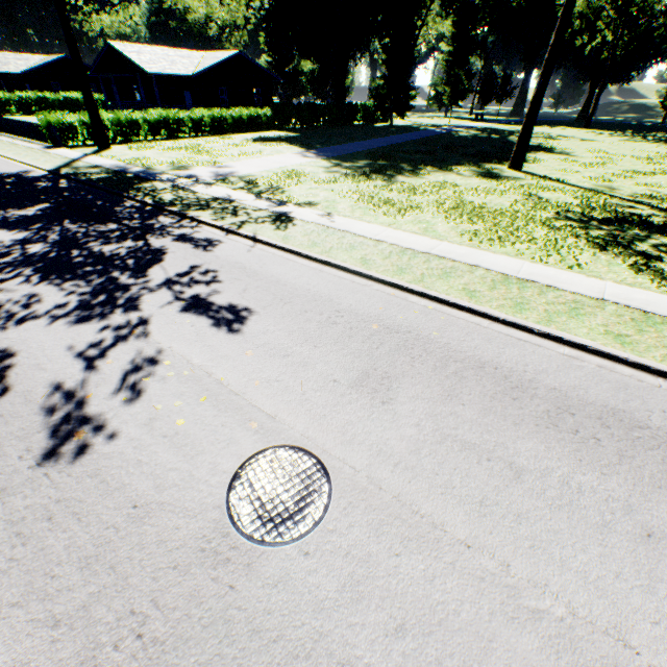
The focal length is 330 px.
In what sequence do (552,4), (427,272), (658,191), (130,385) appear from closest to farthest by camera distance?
1. (130,385)
2. (427,272)
3. (658,191)
4. (552,4)

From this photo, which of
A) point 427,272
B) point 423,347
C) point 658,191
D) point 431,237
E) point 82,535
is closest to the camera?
point 82,535

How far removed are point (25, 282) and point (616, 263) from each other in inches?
575

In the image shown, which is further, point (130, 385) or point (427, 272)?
point (427, 272)

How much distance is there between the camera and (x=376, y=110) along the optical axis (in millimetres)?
43719

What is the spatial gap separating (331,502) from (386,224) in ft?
31.4

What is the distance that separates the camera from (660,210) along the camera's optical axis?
13648 millimetres

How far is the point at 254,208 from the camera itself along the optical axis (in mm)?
11938

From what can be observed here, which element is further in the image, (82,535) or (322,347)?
(322,347)

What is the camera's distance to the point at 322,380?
510 centimetres

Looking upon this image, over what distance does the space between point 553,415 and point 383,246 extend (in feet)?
20.1

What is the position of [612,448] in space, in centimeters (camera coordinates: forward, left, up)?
(425, -355, -147)

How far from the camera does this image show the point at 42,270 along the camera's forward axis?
25.7 ft

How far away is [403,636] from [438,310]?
535 cm

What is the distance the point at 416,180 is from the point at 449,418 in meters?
15.5

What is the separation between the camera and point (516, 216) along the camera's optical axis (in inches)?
478

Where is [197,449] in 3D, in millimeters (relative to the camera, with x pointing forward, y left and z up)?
(4074, 1662, -1420)

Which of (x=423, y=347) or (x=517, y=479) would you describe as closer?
(x=517, y=479)

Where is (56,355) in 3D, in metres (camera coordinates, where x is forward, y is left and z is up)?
(5.41, 4.49, -0.36)

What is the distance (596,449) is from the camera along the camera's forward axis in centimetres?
423

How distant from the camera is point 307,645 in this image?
2.66m

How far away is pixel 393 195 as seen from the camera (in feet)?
47.4

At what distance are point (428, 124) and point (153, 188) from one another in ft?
155
